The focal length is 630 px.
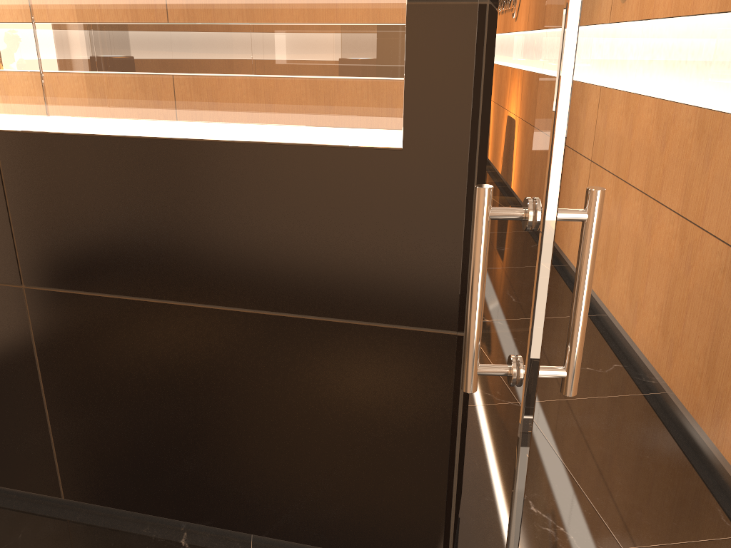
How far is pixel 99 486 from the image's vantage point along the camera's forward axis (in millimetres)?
2370

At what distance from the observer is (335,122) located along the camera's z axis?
5.59ft

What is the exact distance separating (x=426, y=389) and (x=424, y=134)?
755 mm

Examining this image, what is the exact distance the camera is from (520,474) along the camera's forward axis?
3.08 ft

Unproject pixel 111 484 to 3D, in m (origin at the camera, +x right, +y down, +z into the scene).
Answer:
(-0.94, 0.78, 2.35)

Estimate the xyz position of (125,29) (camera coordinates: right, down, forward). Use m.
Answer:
(-0.67, -0.68, 1.76)

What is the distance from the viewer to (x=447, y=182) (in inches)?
66.2

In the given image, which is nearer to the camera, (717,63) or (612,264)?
(717,63)

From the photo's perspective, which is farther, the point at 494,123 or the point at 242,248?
the point at 242,248

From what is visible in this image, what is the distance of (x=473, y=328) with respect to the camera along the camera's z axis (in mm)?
924

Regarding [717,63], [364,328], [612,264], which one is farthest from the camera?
[612,264]

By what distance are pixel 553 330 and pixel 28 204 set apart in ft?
10.2

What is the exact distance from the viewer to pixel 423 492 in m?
2.03

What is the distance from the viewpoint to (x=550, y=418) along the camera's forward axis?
3091mm

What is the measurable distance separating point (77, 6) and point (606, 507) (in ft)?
8.30

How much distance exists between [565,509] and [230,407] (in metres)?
1.38

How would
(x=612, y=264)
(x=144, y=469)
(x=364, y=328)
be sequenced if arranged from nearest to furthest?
(x=364, y=328) < (x=144, y=469) < (x=612, y=264)

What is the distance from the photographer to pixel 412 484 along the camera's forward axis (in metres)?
2.03

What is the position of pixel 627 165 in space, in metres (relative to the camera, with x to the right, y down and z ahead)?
(1.58, -0.66, 3.82)

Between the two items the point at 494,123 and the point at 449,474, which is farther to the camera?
the point at 449,474

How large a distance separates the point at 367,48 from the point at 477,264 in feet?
3.06

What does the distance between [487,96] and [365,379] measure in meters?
0.97

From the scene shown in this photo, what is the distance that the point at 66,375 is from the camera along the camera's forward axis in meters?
2.22
